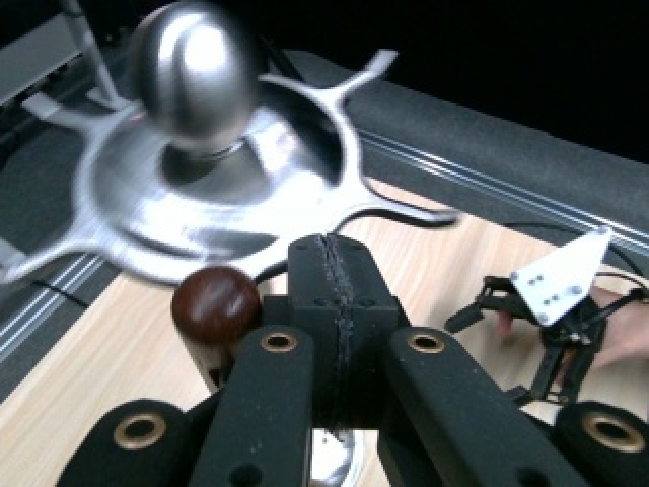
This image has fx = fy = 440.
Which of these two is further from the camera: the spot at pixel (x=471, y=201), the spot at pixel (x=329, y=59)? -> spot at pixel (x=329, y=59)
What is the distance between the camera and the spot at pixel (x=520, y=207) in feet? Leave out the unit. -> 5
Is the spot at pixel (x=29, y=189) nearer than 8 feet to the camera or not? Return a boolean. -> true
